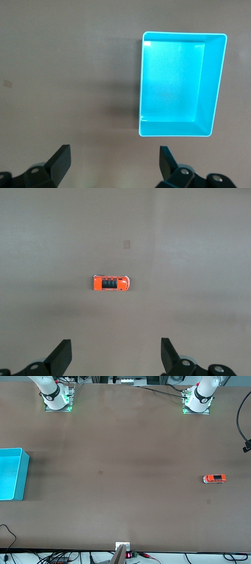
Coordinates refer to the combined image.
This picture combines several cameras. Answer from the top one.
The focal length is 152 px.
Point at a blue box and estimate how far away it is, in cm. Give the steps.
Pixel: (213, 82)
Opposite edges: (140, 83), (219, 86)
Size in the image = sqrt((219 - 140)**2 + (86 - 83)**2) = 79 px
Actual size ~ 24.9 cm
Depth = focal length * actual size / size in the image = 152 * 24.9 / 79 = 47.9 cm
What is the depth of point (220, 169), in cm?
64.0
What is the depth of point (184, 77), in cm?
54.7
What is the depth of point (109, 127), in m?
0.587
